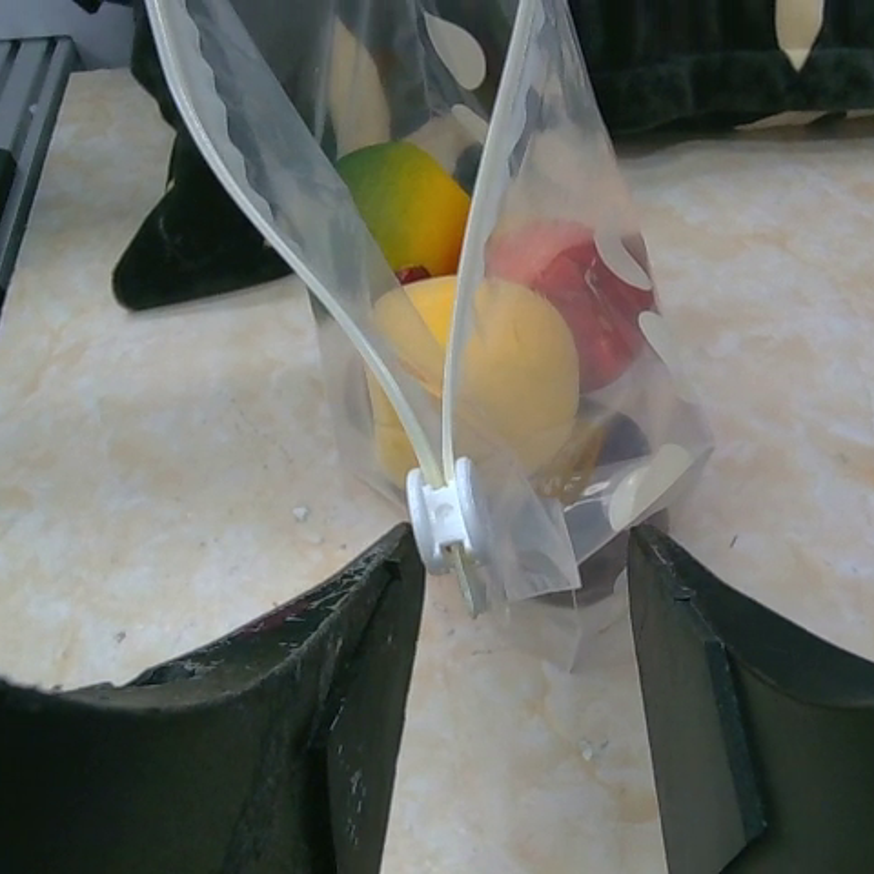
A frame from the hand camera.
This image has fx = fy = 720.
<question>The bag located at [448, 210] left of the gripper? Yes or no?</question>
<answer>Yes.</answer>
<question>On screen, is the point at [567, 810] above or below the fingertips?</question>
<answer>In the 2D image, the point at [567, 810] is below the fingertips.</answer>
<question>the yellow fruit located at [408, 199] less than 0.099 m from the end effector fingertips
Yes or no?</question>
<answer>No.</answer>
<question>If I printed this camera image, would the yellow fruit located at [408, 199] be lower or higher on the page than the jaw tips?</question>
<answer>In the camera image, the yellow fruit located at [408, 199] appears higher than the jaw tips.</answer>
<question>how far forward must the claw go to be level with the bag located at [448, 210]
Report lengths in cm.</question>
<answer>Around 14.7 cm to go.</answer>
